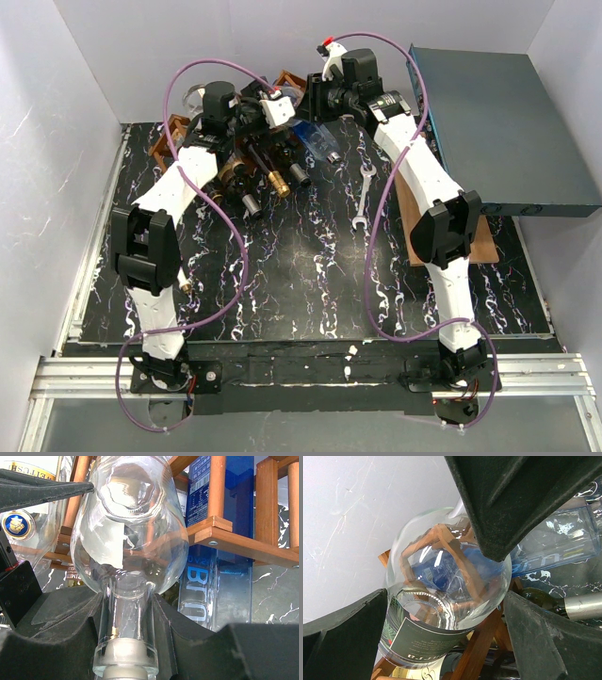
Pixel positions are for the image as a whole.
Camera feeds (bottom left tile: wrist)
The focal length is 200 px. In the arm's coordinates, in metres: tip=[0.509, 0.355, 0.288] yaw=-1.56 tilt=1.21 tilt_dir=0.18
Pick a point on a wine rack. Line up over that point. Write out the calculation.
Wine rack: pixel (250, 547)
Spot straight below the gripper: (128, 595)
Offset right in the picture ~ 0.091 m
Offset up in the picture ~ 0.040 m
Picture right, in the arm's axes = (cos(yaw), sin(yaw)) = (cos(-1.56), sin(-1.56)) = (0.011, -1.000)
Picture up, in the arm's axes = (-sin(yaw), cos(yaw)) = (1.000, 0.011)
Move = offset right * picture right + offset up * picture up = 0.091 * (0.011, -1.000) + 0.040 * (1.000, 0.011) = (0.041, -0.091) m
Goal = tip + move = (0.509, 0.355) + (0.041, -0.091) = (0.550, 0.264) m
Distance to move = sqrt(0.041**2 + (-0.091)**2) = 0.100 m
Lined up to begin with (within 0.02 m)? 0.100 >= 0.02, so no
